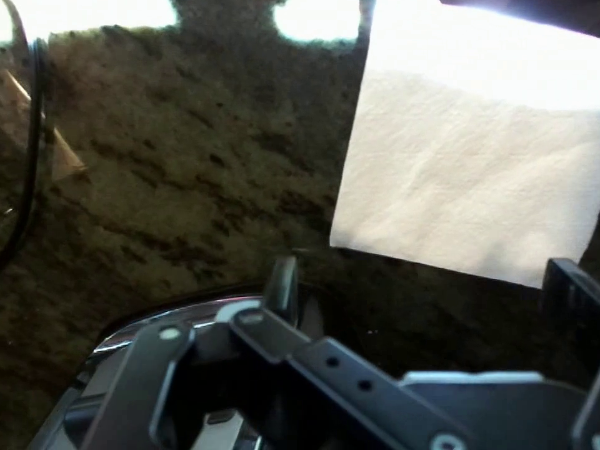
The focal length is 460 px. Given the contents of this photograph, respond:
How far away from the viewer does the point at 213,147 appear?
0.938ft

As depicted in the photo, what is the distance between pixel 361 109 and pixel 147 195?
5.74 inches

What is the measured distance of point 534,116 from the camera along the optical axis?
25.6cm

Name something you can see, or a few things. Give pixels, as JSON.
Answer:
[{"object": "toaster", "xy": [105, 375]}]

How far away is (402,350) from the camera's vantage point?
12.52 inches

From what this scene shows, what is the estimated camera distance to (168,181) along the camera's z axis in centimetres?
29.6

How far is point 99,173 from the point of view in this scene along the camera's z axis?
0.300m

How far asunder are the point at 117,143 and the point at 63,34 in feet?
0.219

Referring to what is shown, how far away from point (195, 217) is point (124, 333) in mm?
81

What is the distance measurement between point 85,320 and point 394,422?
315mm

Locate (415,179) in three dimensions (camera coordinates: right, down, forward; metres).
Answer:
(0.070, -0.028, 0.274)

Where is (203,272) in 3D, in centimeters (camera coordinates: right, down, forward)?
(-6.5, 3.2, 31.5)

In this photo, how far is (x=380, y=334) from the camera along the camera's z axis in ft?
1.035

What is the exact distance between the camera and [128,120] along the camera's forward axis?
28.7cm

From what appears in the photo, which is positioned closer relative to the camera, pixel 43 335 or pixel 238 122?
pixel 238 122

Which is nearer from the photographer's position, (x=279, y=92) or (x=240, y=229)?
(x=279, y=92)

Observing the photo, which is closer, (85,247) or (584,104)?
(584,104)

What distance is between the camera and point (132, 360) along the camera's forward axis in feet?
0.334
